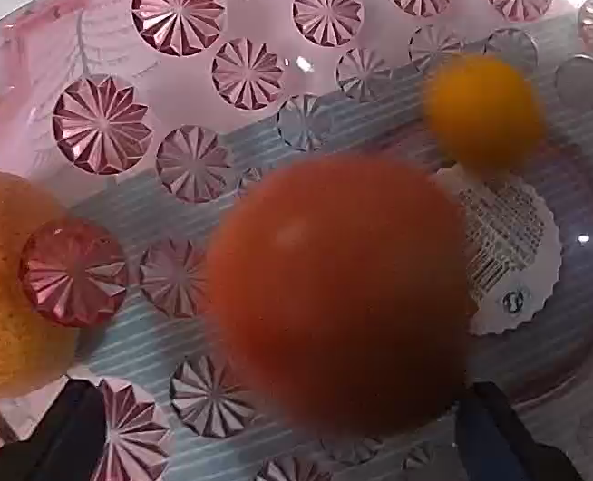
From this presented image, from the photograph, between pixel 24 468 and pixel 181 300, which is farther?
pixel 181 300

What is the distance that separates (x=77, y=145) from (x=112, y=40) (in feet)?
0.108

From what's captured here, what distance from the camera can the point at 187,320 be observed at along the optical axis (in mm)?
146

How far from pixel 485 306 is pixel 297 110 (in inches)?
3.32

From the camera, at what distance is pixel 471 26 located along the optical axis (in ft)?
0.570

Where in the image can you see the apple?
(337, 293)

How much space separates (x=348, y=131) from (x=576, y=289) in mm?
88

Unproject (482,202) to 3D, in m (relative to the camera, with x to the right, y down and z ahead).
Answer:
(0.057, -0.012, 0.165)

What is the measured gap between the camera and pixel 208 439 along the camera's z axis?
13.1 cm

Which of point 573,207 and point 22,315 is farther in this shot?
point 573,207

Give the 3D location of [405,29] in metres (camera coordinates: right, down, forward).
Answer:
(0.037, -0.071, 0.176)

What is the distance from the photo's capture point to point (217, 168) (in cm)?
16.5

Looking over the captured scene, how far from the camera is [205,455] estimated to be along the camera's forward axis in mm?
129

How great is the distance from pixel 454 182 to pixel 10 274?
13.0 centimetres

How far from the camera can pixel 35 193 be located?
5.28 inches

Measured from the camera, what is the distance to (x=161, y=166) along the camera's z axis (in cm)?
15.6

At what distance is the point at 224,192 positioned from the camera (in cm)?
16.5

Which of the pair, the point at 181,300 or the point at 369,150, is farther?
the point at 369,150
